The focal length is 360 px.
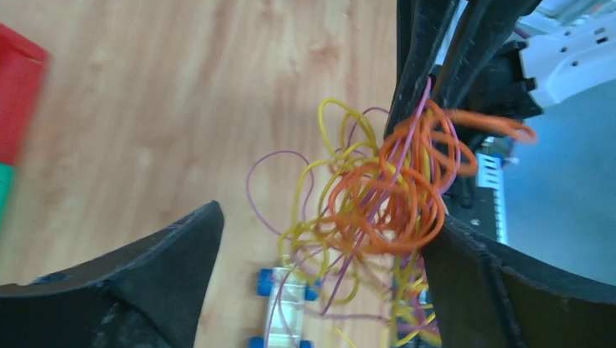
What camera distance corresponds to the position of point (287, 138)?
0.438 m

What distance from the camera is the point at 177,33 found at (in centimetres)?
43.8

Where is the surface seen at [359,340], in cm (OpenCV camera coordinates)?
(5.7, 18.2, 39.3)

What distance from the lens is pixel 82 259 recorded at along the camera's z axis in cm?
34.5

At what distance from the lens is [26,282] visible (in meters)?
0.328

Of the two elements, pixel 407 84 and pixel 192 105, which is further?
pixel 192 105

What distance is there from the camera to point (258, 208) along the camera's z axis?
0.405 meters

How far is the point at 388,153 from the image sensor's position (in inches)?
5.35

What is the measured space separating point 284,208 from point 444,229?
303 mm

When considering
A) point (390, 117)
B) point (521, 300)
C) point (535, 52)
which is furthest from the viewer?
point (535, 52)

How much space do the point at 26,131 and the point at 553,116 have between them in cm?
72.0

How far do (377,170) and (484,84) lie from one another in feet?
1.044

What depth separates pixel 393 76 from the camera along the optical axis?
1.682ft

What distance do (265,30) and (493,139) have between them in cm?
36.4

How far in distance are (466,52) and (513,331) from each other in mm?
92

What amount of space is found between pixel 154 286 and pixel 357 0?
0.543m

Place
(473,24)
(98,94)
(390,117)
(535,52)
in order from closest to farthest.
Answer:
(473,24) < (390,117) < (535,52) < (98,94)

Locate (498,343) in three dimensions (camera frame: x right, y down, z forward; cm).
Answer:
(4.4, 4.0, 8.2)

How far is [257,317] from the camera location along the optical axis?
1.218 feet

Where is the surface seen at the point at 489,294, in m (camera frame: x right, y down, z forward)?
(0.044, 0.029, 0.086)

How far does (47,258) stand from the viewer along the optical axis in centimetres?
33.7

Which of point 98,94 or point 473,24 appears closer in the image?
point 473,24

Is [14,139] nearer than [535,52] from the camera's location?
Yes
